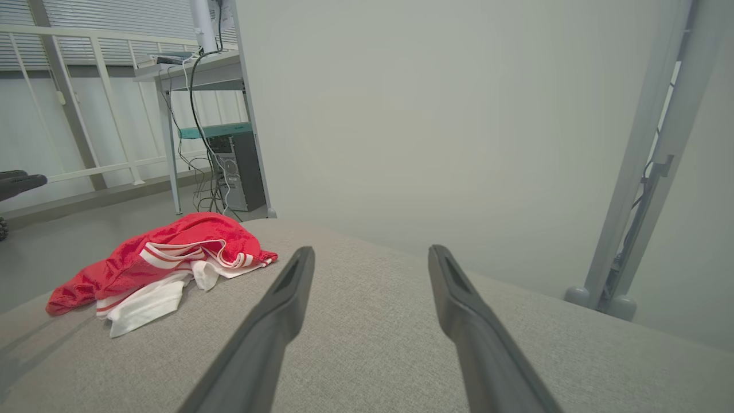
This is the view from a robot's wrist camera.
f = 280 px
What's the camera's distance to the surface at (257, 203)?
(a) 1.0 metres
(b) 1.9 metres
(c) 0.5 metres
(b)

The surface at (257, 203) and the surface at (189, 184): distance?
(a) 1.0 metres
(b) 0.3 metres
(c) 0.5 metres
(a)

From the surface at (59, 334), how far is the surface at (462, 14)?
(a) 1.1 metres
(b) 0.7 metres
(b)

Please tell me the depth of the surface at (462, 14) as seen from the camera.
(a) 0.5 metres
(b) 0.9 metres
(a)

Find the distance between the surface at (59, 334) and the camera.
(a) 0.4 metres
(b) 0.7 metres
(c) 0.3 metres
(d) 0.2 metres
(c)

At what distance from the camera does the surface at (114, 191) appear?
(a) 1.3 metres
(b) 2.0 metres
(b)

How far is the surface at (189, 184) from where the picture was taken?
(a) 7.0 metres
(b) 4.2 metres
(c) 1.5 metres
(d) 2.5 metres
(d)

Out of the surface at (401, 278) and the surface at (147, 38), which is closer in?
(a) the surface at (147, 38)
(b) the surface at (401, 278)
(b)

